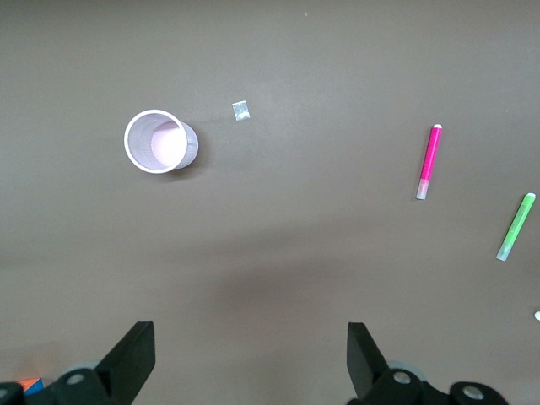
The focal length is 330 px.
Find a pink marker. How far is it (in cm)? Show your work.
Position in the image: (437, 128)
Endpoints: (420, 198), (438, 124)
Size in the image = sqrt((438 - 420)**2 + (198 - 124)**2) = 76 px
Real size ~ 13.0 cm
Distance from the camera = focal length * real size / size in the image = 330 * 13.0 / 76 = 56.4 cm
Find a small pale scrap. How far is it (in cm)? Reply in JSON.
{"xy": [240, 107], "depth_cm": 55.3}
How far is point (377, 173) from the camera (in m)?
0.574
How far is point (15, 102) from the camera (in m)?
0.544
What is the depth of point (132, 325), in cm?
60.5
